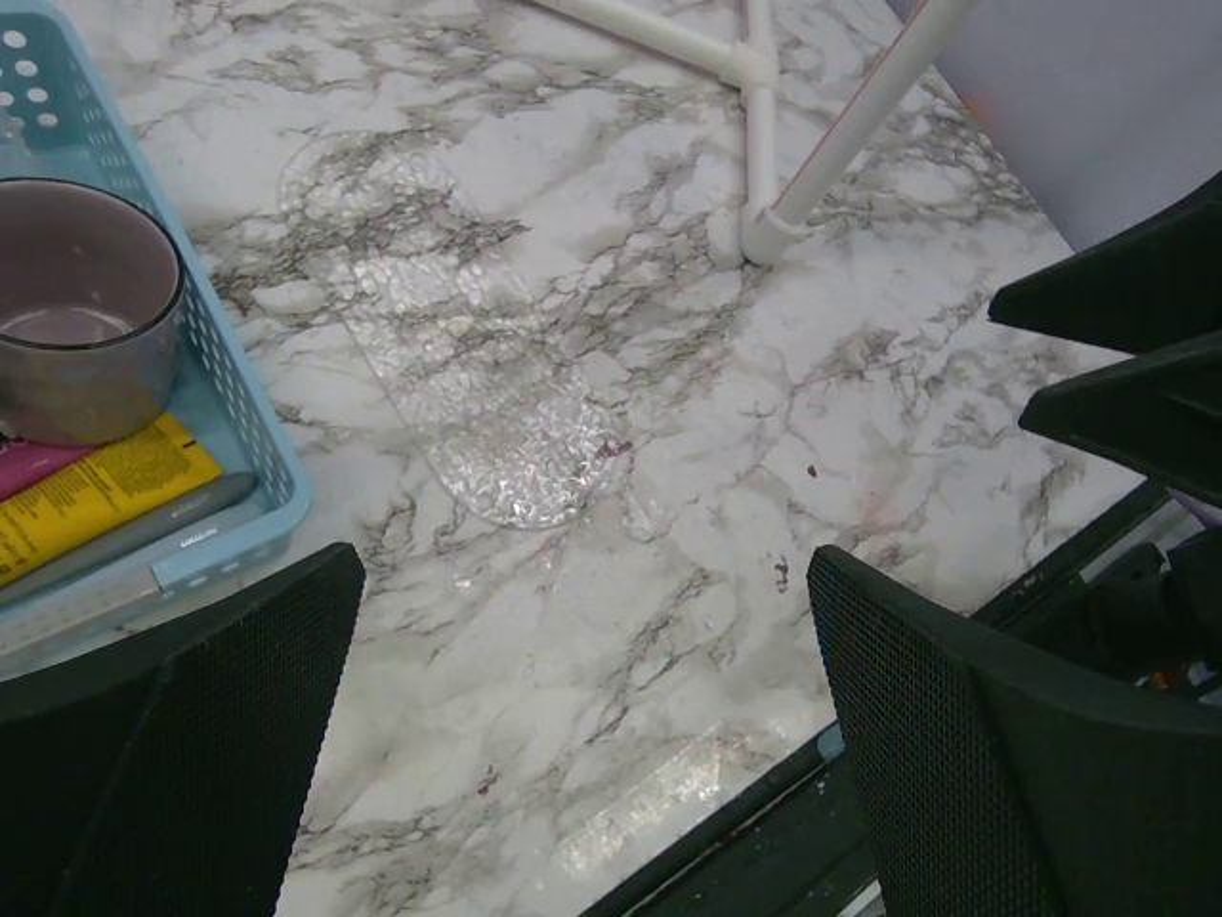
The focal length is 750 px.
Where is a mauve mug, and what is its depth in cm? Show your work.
Position in the image: (90, 268)
Endpoints: (92, 188), (92, 444)
Apparent span = 444 − 188 = 256 px
True span ≈ 11.3 cm
Distance from the camera = focal length × true span / apparent span = 750 × 11.3 / 256 = 33.1 cm
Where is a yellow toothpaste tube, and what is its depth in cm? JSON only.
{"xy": [121, 482], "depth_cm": 34.6}
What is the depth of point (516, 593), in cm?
41.1
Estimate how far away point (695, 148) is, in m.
0.61
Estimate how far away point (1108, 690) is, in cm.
7.8
